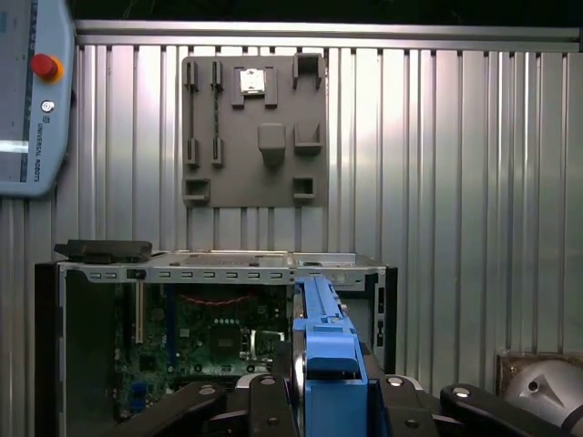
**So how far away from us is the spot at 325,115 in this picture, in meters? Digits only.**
0.524

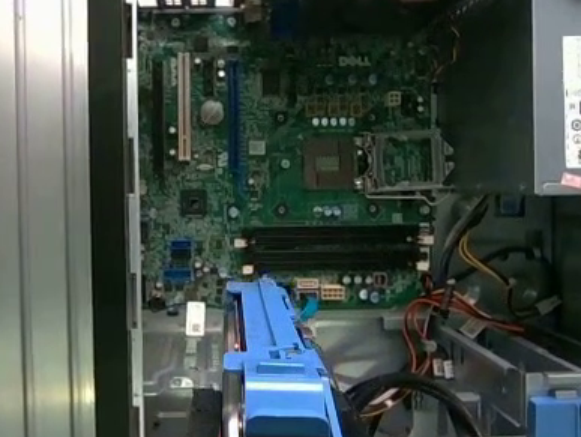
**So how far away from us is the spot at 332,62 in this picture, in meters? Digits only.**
0.488

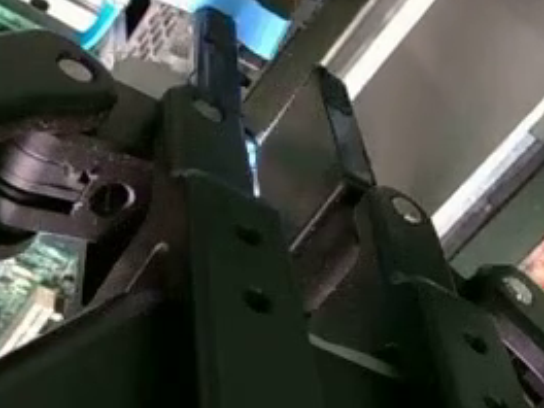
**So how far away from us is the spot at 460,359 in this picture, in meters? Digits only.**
0.094

